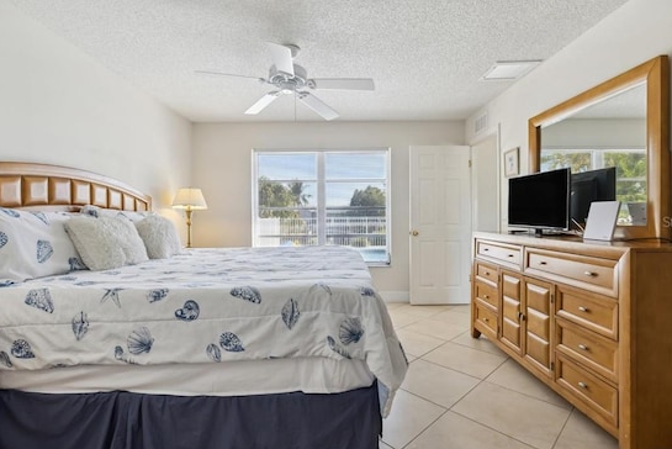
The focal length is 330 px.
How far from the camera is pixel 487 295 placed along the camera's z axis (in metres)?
2.79

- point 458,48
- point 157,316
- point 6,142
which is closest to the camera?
point 157,316

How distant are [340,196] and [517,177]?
91.9 inches

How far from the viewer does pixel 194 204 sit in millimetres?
3675

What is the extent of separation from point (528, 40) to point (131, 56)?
3.03m

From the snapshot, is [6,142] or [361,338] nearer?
[361,338]

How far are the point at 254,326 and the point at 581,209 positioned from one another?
7.58 ft

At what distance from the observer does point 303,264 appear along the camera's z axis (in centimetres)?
206

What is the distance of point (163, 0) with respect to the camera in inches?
74.5

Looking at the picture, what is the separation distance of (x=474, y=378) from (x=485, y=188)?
268cm

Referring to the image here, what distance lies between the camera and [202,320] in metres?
1.32

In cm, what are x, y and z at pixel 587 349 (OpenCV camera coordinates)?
(131, 65, 173)

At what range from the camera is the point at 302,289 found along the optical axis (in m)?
1.38

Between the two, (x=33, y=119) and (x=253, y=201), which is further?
(x=253, y=201)

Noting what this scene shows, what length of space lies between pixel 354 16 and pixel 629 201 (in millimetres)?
2017

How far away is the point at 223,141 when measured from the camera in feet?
14.5

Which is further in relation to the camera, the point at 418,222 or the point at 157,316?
the point at 418,222

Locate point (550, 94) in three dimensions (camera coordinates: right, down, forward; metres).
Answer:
(1.77, -1.08, 2.71)

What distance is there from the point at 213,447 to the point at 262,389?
1.03ft

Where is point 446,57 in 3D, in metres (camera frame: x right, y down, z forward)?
(0.89, -1.36, 2.64)

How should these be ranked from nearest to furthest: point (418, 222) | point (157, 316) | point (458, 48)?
1. point (157, 316)
2. point (458, 48)
3. point (418, 222)

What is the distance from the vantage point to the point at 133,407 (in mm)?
1343

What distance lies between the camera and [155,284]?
1459mm
